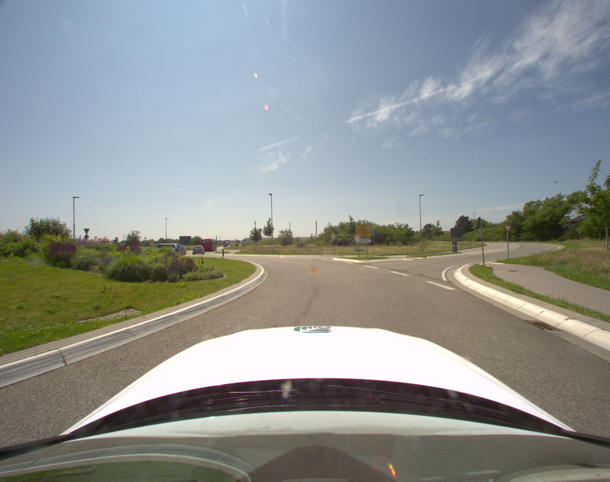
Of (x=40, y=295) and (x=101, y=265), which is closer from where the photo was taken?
(x=40, y=295)

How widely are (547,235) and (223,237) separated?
261 ft

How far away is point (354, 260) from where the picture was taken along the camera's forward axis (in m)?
17.2

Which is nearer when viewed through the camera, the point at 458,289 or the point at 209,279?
the point at 458,289

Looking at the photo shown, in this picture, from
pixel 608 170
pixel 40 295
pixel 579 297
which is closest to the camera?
pixel 40 295

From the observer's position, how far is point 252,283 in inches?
307

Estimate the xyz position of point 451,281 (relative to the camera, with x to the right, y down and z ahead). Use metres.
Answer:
(5.37, 1.58, 8.64)

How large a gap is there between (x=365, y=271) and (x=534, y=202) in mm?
83643

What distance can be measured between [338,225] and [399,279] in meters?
70.0

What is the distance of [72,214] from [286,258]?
2985 centimetres

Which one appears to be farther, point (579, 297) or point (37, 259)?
point (37, 259)

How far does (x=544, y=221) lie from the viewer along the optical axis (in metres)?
57.5

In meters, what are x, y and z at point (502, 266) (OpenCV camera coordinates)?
(11.95, 1.62, 14.12)

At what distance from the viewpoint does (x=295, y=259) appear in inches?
822

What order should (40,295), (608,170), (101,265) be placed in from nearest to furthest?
1. (40,295)
2. (101,265)
3. (608,170)

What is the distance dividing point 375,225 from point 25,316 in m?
69.3

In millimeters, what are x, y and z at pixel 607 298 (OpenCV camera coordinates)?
(7928, 1546, 6062)

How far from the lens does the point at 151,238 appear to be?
99.8ft

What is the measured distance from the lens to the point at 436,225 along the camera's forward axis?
47.8 m

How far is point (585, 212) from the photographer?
18149mm

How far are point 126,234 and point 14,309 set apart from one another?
60.2 m

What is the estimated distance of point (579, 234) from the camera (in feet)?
160

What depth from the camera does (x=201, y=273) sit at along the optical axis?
8.15m
